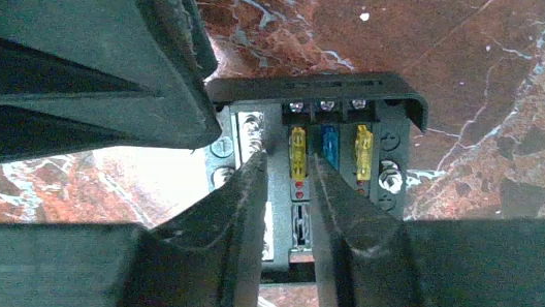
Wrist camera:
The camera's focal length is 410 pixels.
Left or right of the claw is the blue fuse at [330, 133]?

right

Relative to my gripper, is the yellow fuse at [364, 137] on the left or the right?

right

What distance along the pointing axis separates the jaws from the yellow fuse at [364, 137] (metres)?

about 0.007 m

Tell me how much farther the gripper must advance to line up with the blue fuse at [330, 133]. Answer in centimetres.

about 1.0 cm

